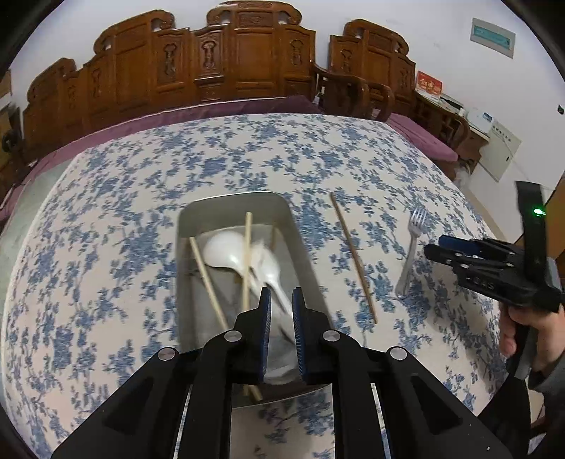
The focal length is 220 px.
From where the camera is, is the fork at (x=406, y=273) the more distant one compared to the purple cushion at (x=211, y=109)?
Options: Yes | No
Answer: No
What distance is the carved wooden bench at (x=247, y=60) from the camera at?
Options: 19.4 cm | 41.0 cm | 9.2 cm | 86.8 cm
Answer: 86.8 cm
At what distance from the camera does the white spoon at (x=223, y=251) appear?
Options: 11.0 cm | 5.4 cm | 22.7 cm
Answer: 22.7 cm
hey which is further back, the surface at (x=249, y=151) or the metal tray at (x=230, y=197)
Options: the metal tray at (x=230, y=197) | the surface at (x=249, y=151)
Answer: the surface at (x=249, y=151)
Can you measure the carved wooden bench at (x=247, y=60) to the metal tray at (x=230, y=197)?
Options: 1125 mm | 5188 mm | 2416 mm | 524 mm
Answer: 1125 mm
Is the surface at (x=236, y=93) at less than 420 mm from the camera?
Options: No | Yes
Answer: No
